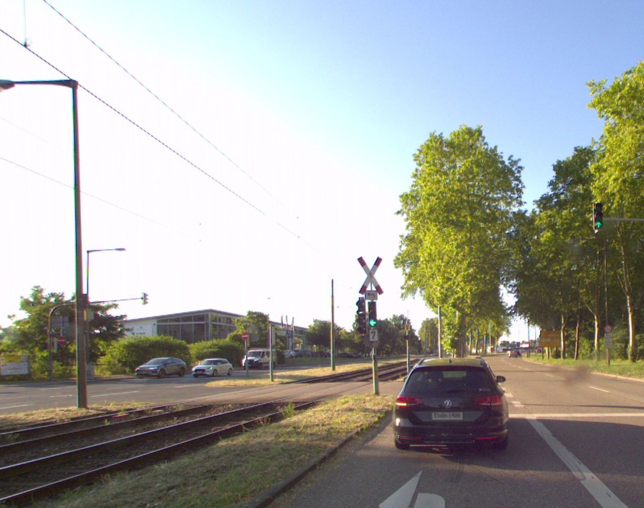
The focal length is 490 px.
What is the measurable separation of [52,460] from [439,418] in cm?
609

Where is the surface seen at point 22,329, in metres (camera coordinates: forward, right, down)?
(43.72, -21.48, 6.16)

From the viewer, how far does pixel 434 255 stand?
4001 centimetres

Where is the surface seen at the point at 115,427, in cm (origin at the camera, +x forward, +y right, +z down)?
(1262, -464, 410)

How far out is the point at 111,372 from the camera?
4789cm

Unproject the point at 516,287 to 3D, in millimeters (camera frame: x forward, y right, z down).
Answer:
(66515, 28002, 4077)

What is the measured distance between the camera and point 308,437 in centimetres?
797

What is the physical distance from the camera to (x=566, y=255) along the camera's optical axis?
1623 inches

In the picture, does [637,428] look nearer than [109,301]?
Yes

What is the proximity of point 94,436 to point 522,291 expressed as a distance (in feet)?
205

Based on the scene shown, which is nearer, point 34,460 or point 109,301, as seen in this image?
point 34,460

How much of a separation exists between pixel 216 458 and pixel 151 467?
972 millimetres

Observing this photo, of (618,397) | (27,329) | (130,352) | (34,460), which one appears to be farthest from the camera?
(130,352)

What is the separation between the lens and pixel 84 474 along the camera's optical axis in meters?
7.69

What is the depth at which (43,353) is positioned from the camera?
44.9 meters

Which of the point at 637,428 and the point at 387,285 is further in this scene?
the point at 387,285

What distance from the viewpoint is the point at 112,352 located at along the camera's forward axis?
52.4 m

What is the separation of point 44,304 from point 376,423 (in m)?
43.2

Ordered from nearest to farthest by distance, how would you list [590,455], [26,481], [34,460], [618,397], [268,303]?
[590,455]
[26,481]
[34,460]
[618,397]
[268,303]

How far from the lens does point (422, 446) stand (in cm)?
623

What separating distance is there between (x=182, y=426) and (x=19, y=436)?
129 inches

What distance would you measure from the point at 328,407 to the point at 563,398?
7.37 meters

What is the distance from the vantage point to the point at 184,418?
1409cm
